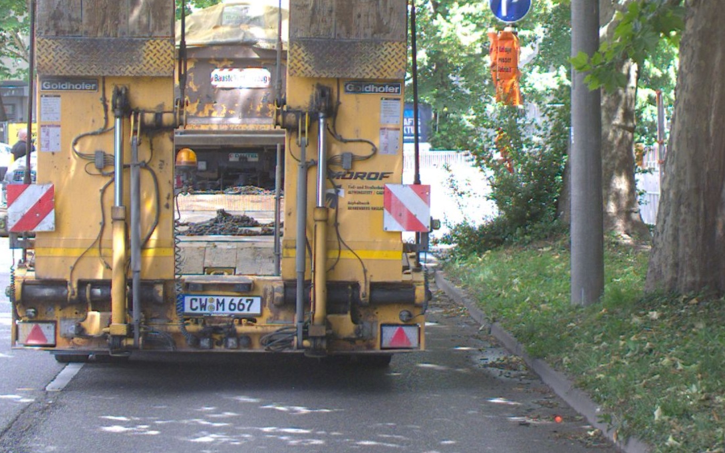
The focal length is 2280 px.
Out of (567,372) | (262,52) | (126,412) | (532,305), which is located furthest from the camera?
(262,52)

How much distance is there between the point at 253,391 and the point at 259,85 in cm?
1047

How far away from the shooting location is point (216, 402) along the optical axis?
44.9 ft

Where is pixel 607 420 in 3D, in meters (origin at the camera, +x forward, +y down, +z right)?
(12.60, 1.05, 1.35)

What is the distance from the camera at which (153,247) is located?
43.5 feet

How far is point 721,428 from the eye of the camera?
10.4 meters

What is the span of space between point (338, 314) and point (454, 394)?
1.32m

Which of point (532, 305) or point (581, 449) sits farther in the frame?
point (532, 305)

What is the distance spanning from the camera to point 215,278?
1372cm

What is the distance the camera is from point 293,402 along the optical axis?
13.7 meters

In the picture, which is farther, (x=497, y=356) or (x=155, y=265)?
(x=497, y=356)

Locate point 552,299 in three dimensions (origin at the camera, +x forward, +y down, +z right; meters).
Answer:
(19.07, 0.60, 1.58)

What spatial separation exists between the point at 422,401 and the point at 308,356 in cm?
76

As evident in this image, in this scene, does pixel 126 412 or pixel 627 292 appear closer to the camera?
pixel 126 412

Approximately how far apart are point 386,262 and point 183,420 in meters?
1.54

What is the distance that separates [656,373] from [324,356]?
192 cm

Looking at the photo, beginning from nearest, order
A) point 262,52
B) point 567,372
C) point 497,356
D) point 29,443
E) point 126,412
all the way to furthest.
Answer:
point 29,443 < point 126,412 < point 567,372 < point 497,356 < point 262,52

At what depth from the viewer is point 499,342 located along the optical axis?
17951 millimetres

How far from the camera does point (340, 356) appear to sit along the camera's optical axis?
13.3m

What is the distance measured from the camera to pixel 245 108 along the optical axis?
24.4m

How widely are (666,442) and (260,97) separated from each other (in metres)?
13.9

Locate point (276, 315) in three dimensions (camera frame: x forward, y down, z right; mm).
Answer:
(13603, 528, -515)

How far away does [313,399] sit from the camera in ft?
45.4
